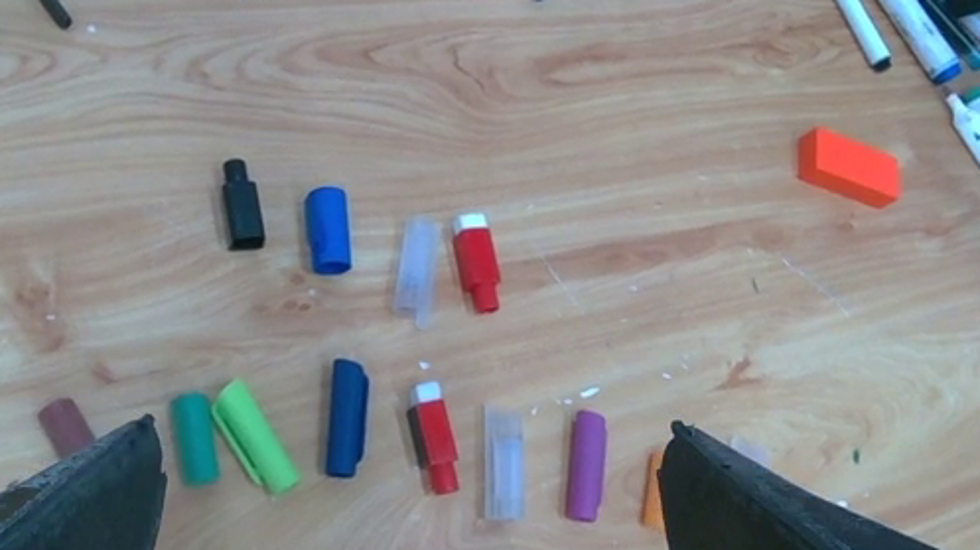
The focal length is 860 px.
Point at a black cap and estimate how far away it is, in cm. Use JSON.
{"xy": [241, 198], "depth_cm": 31.5}
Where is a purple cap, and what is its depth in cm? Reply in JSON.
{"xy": [588, 442], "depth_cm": 32.8}
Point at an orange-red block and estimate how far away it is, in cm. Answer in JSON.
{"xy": [850, 168], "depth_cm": 41.4}
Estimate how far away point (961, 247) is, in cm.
43.9
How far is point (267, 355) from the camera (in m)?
0.31
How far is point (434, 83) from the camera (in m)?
0.37
